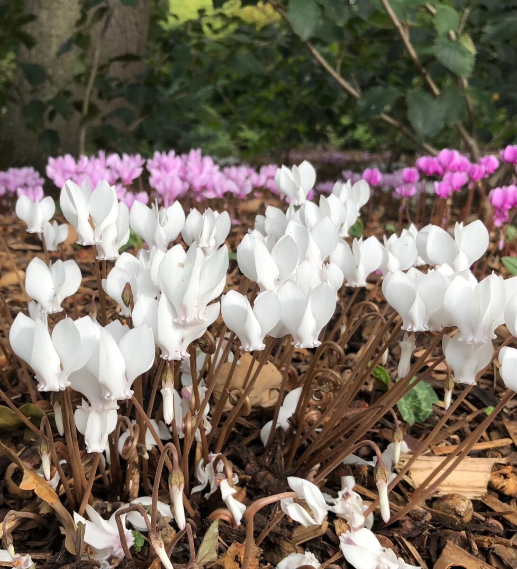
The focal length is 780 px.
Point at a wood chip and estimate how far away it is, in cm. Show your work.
Pixel: (459, 477)
Edge pixels: (398, 463), (489, 478)
Size in pixels = sqrt((489 - 398)**2 + (478 - 463)**2) = 92 px
Physical size ~ 4.1 cm
Distance = focal length * physical size / size in pixels = 780 * 4.1 / 92 = 34.8 cm
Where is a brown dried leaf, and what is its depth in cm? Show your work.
Pixel: (260, 386)
Edge pixels: (217, 378), (279, 385)
Size in pixels = sqrt((279 - 217)**2 + (385 - 378)**2) = 62 px
Physical size ~ 3.1 cm
Distance = focal length * physical size / size in pixels = 780 * 3.1 / 62 = 39.0 cm
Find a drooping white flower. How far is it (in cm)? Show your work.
Pixel: (50, 350)
Edge pixels: (11, 326), (81, 367)
Size in pixels = sqrt((81 - 11)**2 + (367 - 326)**2) = 81 px
Physical size ~ 2.6 cm
Distance = focal length * physical size / size in pixels = 780 * 2.6 / 81 = 25.0 cm
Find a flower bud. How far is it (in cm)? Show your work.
Pixel: (382, 488)
Edge pixels: (380, 459), (386, 523)
Size in pixels = sqrt((386 - 380)**2 + (523 - 459)**2) = 64 px
Physical size ~ 2.3 cm
Distance = focal length * physical size / size in pixels = 780 * 2.3 / 64 = 28.0 cm
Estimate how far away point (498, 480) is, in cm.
35.3
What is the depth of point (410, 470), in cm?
35.0
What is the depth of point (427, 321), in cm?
29.2
